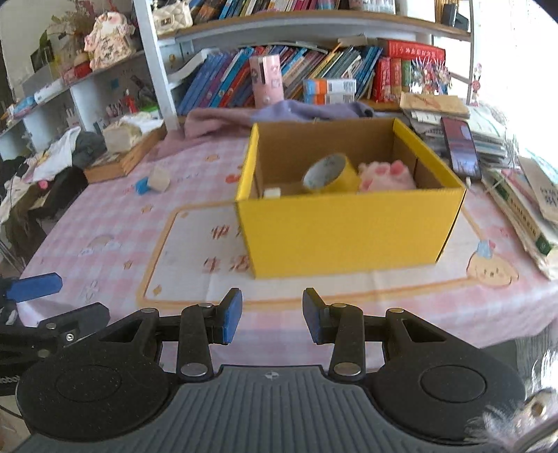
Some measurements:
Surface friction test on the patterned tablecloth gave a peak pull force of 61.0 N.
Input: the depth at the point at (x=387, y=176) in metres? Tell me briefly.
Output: Maybe 0.322 m.
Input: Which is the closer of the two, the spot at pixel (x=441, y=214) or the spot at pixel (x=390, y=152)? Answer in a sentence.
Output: That's the spot at pixel (x=441, y=214).
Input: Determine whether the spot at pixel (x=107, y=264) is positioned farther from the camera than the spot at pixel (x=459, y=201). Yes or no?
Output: yes
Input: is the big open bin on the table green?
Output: No, it's yellow.
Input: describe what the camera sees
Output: A gripper reaches toward an open yellow bin holding a few items on a patterned tablecloth, with shelves of books and clutter behind it.
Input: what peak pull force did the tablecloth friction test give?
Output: The tablecloth friction test gave a peak pull force of 61.0 N.
